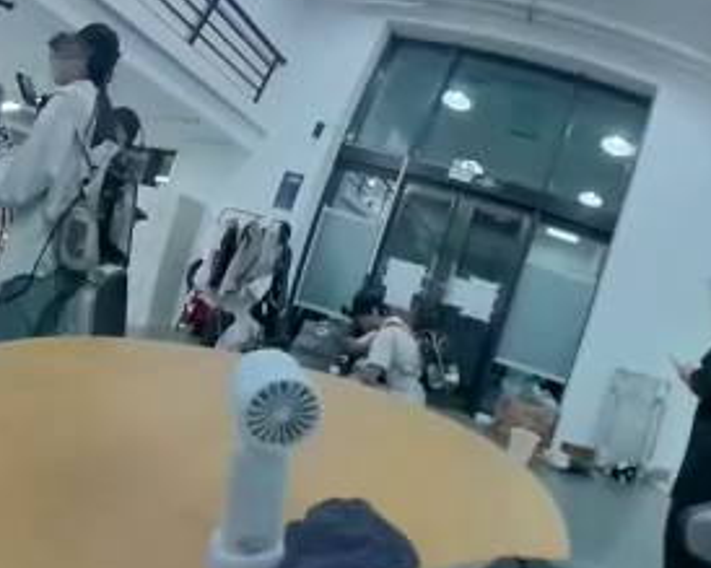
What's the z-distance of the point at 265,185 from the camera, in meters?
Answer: 2.986m.
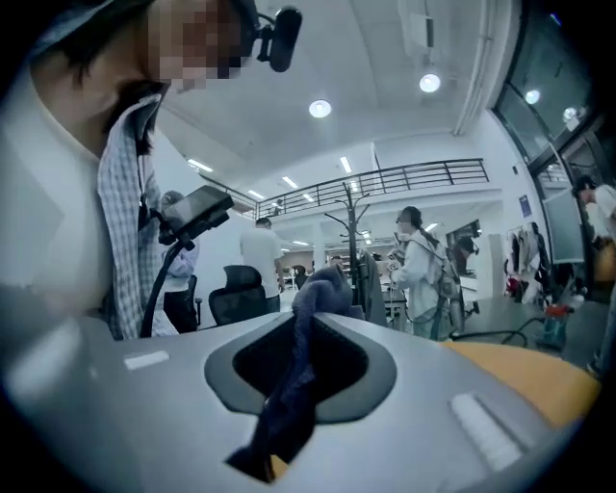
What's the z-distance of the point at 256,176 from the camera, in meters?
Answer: 3.248m.
